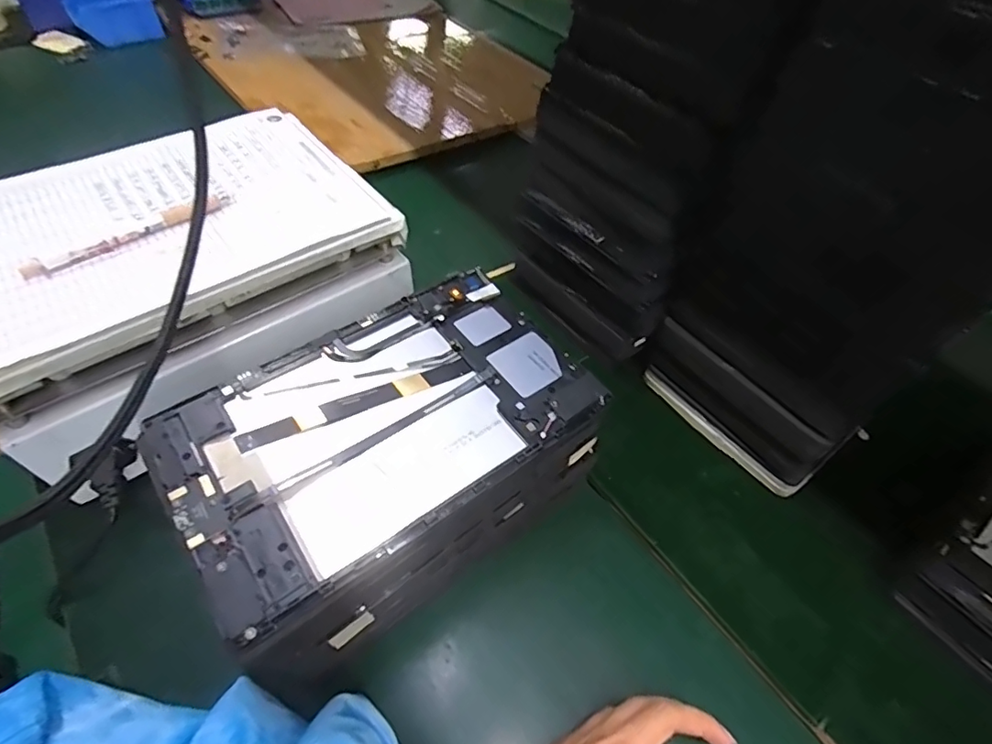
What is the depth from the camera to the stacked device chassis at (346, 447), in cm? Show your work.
Edges: (200, 578), (607, 388)
Physical size parallel to the image plane: about 30.0 cm
Size in pixels = sqrt((607 - 200)^2 + (578 - 388)^2) = 449 px
Focal length: about 530 px
Depth = focal length * physical size / size in pixels = 530 * 30.0 / 449 = 35.4 cm
